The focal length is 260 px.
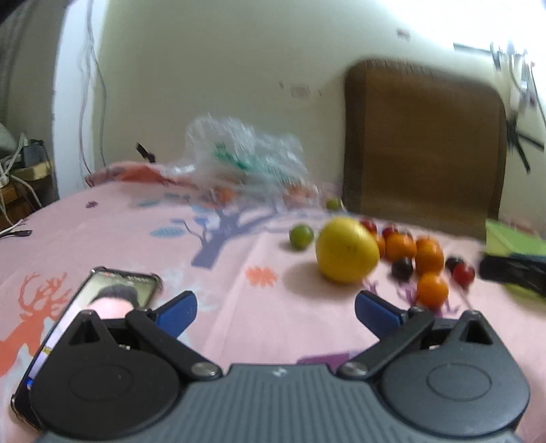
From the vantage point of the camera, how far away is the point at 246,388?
0.052 m

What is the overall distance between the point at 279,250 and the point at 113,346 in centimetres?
22.7

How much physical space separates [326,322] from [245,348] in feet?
0.219

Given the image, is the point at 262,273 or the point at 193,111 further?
the point at 193,111

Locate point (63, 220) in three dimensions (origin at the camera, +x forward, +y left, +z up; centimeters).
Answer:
(28.5, 33.1, 2.2)

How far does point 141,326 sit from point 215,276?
0.150m

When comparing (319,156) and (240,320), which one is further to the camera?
(319,156)

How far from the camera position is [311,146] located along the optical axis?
0.478 meters

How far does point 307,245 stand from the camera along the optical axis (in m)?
0.286

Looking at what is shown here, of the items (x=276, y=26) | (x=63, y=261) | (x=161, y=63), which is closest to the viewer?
(x=63, y=261)

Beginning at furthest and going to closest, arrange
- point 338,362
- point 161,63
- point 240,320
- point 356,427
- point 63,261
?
point 161,63, point 63,261, point 240,320, point 338,362, point 356,427

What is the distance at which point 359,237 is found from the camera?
0.707ft

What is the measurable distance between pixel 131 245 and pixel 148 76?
450mm

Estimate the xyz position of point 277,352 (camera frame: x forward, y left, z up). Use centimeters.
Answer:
(15.8, 0.1, -7.9)

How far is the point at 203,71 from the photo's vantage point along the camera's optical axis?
1.436 feet

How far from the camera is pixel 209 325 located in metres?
0.171

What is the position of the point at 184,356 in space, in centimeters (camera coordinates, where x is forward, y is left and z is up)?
(6.5, 2.8, -3.6)

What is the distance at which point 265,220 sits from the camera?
14.02 inches

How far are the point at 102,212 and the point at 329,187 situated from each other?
416 millimetres

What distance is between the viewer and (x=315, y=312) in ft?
0.648

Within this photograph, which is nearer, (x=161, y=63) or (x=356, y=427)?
(x=356, y=427)

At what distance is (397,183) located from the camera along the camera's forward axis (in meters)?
0.460

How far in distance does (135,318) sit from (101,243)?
0.227 metres
